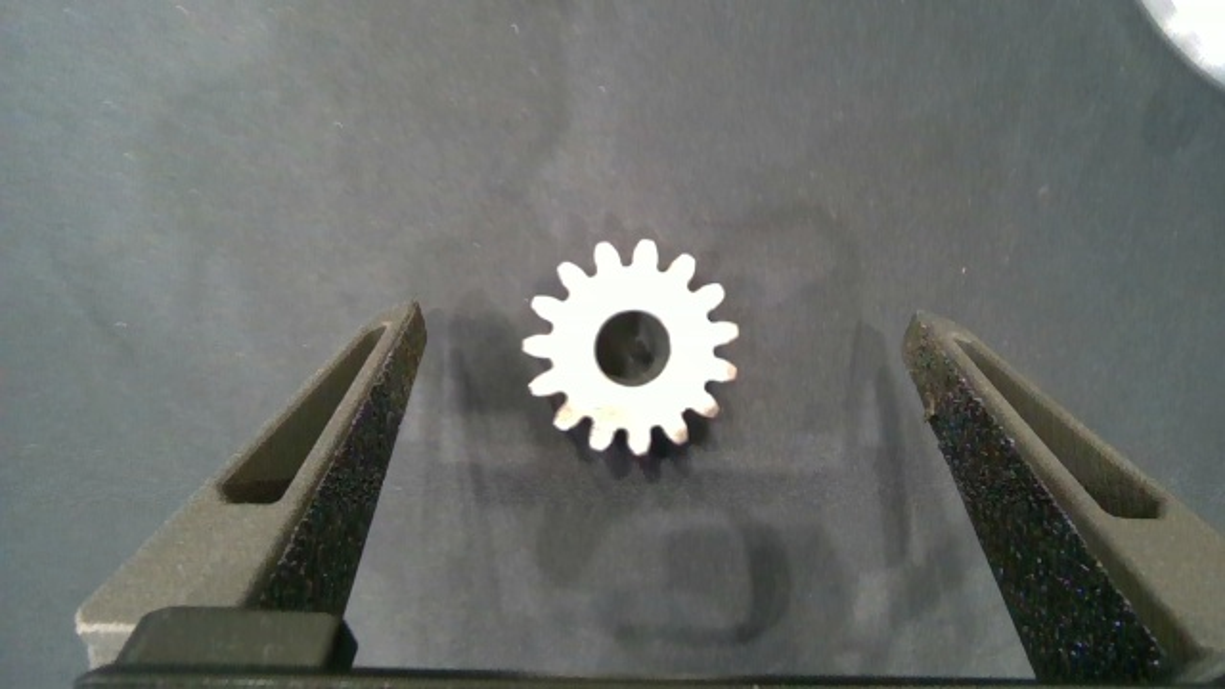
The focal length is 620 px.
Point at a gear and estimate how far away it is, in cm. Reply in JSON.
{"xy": [632, 343], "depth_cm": 14.4}
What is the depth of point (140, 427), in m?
0.137
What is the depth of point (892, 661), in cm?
15.4
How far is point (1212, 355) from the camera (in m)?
0.156
